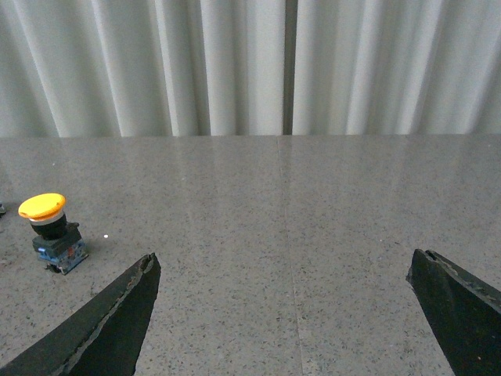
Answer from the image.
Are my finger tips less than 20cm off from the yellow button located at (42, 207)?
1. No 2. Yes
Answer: 1
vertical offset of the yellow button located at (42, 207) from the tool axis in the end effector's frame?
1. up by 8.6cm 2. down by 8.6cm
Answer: 2
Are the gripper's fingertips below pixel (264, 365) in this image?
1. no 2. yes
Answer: 1
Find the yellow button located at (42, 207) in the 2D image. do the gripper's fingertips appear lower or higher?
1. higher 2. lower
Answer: 2
